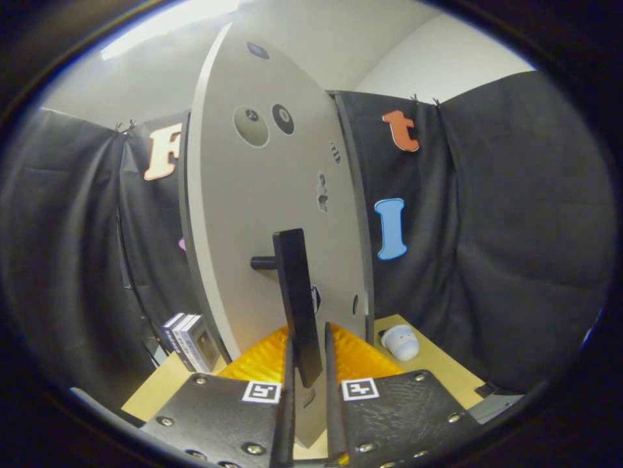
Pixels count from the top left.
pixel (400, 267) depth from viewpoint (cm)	38.5
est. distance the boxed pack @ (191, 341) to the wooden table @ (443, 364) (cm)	35.1
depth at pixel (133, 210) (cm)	29.7
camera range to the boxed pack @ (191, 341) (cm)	22.2
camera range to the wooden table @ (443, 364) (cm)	19.5
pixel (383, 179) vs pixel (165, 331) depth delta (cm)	14.0
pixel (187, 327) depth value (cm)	23.0
